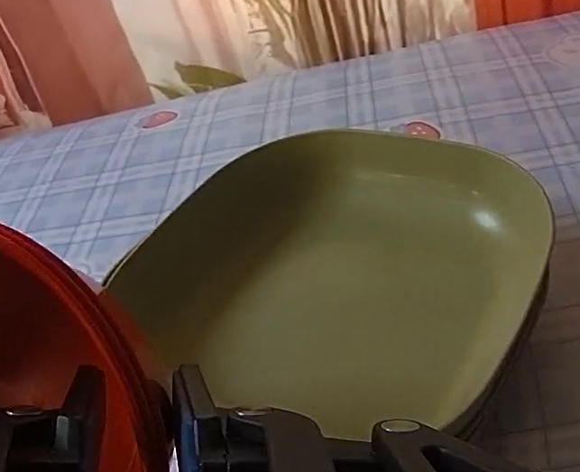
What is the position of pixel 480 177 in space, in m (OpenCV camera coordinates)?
(0.073, -0.022, 0.251)

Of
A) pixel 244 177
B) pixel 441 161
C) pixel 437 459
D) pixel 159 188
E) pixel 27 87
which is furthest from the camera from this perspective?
pixel 27 87

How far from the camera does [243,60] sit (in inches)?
21.65

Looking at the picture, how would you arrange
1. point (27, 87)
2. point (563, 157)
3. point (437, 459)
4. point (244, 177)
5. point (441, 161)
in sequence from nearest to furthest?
point (437, 459) → point (441, 161) → point (244, 177) → point (563, 157) → point (27, 87)

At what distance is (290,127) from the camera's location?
396 mm

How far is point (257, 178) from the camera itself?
29.2 cm

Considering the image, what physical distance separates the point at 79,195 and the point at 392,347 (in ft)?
0.756

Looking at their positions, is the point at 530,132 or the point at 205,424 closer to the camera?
the point at 205,424

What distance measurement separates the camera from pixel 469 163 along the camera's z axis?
25.3cm

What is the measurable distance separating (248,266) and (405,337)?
0.074m

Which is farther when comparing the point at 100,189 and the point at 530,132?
the point at 100,189

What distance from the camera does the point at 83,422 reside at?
98 mm

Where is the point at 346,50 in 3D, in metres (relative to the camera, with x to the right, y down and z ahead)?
(0.049, -0.147, 0.532)

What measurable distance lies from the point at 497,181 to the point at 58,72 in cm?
45.7

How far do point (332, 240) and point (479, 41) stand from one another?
0.221 metres

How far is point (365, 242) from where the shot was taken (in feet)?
0.935

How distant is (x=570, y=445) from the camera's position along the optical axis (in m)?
0.206

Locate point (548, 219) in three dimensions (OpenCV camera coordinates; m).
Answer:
(0.086, -0.005, 0.211)

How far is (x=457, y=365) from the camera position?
0.771 feet

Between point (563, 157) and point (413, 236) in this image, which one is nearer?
point (413, 236)

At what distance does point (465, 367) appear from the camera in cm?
23.2

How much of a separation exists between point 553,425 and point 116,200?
0.268 metres

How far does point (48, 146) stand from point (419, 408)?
34.3cm
